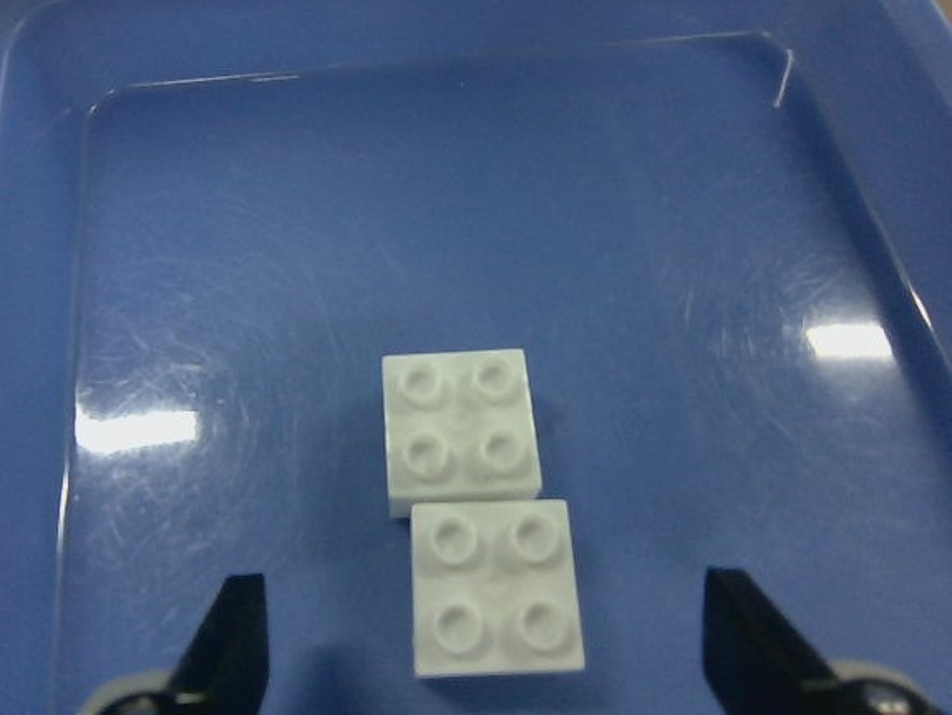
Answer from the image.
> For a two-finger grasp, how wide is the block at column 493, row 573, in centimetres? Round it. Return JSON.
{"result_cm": 3}
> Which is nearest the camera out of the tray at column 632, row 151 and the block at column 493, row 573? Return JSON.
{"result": "block"}
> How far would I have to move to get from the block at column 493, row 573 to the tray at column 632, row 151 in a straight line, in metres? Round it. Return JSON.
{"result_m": 0.13}
